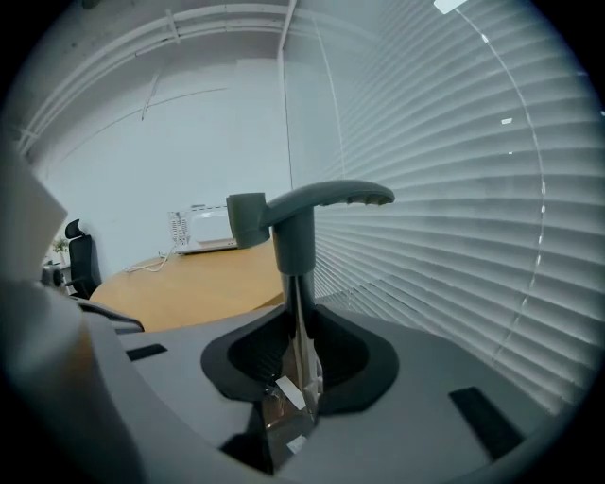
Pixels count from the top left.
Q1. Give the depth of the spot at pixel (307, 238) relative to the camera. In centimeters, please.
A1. 7.9 cm.

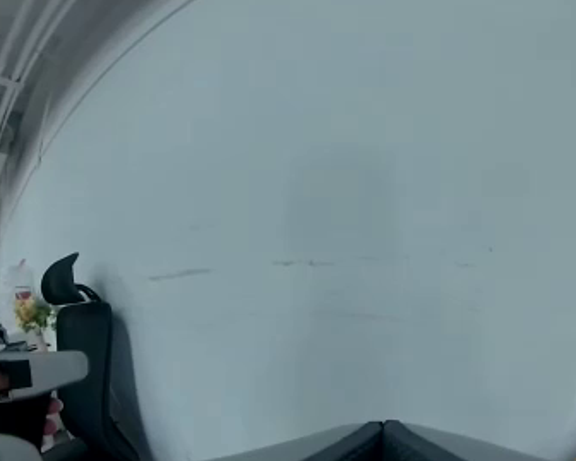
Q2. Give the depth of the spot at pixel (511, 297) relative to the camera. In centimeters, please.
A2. 30.3 cm.

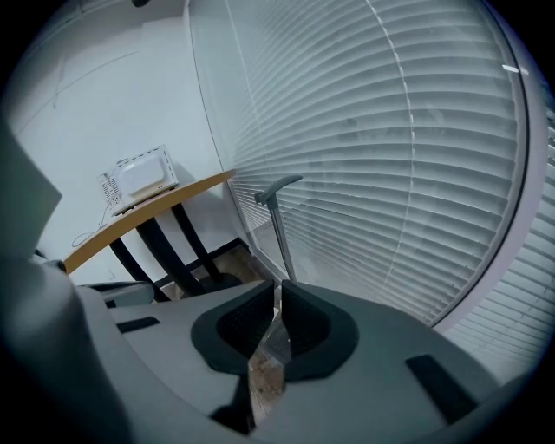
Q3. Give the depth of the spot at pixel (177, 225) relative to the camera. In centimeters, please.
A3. 83.0 cm.

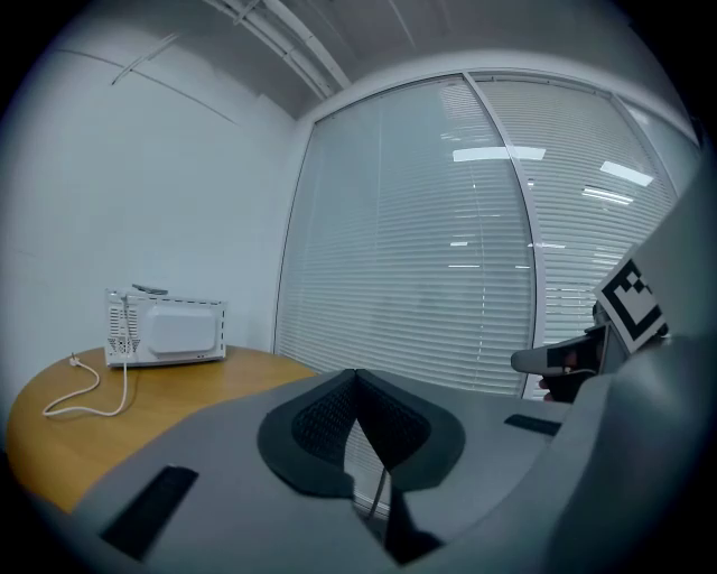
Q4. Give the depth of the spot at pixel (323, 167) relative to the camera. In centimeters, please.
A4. 82.4 cm.

